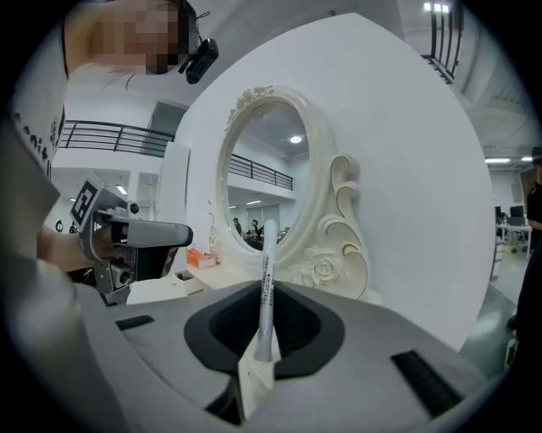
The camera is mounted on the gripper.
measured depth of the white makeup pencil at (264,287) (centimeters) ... 9.5
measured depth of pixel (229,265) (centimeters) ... 50.1
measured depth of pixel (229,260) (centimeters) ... 50.0
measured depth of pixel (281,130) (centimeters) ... 36.6
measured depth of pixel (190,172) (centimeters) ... 105.9
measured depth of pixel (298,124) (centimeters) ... 31.8
